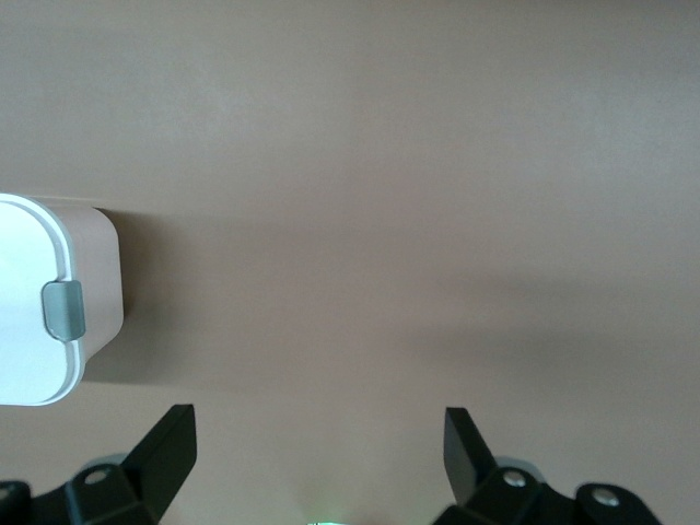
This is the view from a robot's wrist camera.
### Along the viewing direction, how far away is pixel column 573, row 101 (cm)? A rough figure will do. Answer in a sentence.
The scene depth at pixel column 573, row 101 is 53 cm.

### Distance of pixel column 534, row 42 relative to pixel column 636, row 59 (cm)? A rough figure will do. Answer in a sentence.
The straight-line distance between pixel column 636, row 59 and pixel column 534, row 42 is 13 cm.

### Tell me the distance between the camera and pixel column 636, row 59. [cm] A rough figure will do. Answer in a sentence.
In this image, the depth of pixel column 636, row 59 is roughly 51 cm.

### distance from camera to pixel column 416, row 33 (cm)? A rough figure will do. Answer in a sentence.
The estimated depth of pixel column 416, row 33 from the camera is 52 cm.

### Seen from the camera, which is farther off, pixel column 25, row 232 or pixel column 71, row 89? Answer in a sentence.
Depth comparison of pixel column 25, row 232 and pixel column 71, row 89: the farther is pixel column 71, row 89.

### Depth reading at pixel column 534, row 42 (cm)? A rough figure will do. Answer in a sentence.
The z-distance from the camera to pixel column 534, row 42 is 51 cm.

